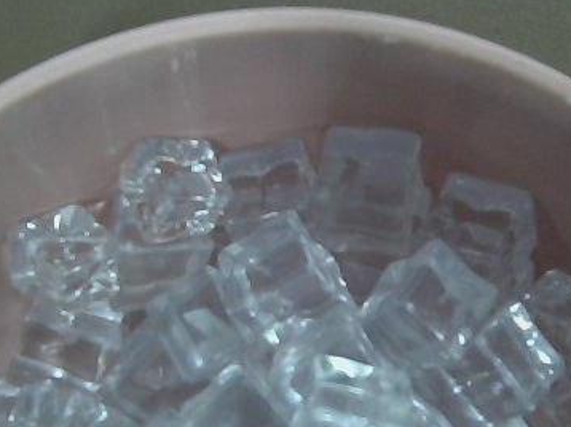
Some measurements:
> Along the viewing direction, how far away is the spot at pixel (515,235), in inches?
6.8
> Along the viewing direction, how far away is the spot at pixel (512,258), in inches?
6.8
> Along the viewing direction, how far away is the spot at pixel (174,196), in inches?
6.9
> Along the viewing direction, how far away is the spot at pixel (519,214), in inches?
6.7
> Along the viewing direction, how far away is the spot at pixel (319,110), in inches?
6.4
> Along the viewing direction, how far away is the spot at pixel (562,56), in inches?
8.5
